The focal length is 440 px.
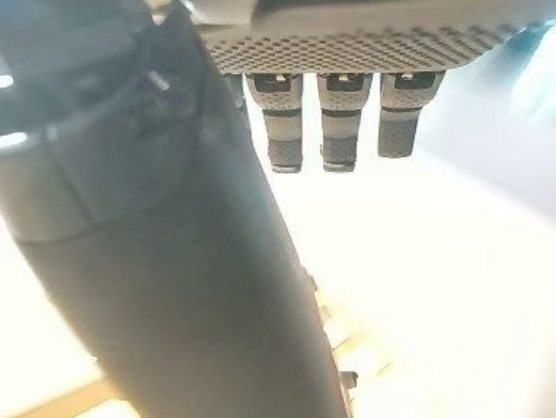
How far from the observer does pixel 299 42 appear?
7.7cm

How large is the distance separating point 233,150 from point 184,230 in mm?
12

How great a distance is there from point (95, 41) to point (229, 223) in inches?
0.94

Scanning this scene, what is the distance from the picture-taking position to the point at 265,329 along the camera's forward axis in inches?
2.55

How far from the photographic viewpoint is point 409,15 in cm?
6.3

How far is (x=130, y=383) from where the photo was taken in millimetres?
61

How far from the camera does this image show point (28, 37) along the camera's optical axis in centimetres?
4.5

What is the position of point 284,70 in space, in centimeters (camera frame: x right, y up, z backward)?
(0.1, 2.9, -9.7)

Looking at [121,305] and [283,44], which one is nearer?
[121,305]

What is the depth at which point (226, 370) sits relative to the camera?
65 mm

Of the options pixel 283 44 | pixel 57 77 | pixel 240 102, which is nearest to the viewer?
pixel 57 77

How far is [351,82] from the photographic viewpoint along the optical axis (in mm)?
137

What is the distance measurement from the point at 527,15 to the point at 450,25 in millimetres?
11

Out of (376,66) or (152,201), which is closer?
(152,201)

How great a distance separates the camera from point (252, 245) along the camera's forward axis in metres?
0.058

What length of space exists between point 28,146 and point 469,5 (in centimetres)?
5.3

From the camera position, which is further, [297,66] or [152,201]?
[297,66]

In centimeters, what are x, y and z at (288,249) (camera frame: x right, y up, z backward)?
(0.2, -0.6, -6.6)

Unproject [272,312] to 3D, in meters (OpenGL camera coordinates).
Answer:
(-0.001, -0.015, -0.064)

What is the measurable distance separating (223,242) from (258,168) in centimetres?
1.3

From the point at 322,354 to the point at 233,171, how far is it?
0.041 m

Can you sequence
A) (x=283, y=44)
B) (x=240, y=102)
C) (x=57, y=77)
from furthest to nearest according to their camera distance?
(x=240, y=102), (x=283, y=44), (x=57, y=77)

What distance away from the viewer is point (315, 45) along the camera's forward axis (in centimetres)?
8.0
